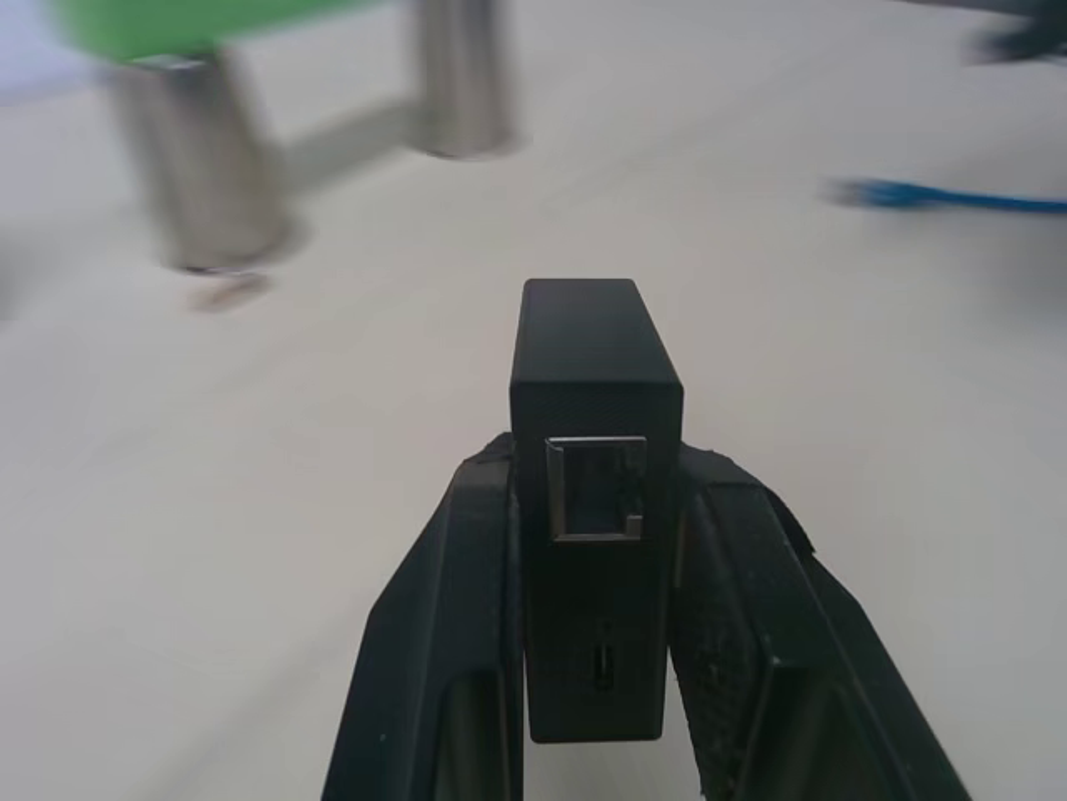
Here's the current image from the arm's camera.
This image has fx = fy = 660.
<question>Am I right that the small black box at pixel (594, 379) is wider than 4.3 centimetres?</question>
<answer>nope</answer>
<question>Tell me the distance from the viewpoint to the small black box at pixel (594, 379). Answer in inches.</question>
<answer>2.9</answer>
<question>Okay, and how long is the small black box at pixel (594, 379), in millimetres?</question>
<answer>67</answer>
